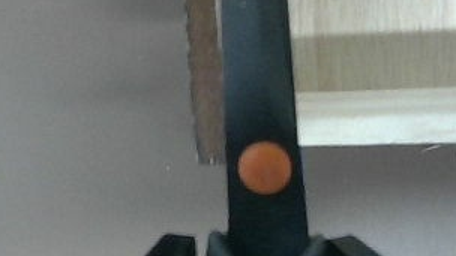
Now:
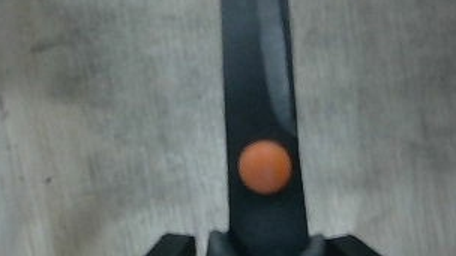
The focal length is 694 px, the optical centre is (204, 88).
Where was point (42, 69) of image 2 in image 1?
out of view
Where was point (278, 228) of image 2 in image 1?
moved
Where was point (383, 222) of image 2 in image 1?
out of view
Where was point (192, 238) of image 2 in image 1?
on the gripper
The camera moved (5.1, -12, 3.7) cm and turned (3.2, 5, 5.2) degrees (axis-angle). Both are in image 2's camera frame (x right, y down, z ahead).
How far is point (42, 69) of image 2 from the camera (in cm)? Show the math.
Same point in image 1: out of view, so can't triangulate
Depth by eye: about 21.6 cm
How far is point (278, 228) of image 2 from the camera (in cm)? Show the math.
Same point in image 1: it moved, so can't triangulate
Depth by eye: about 13.7 cm
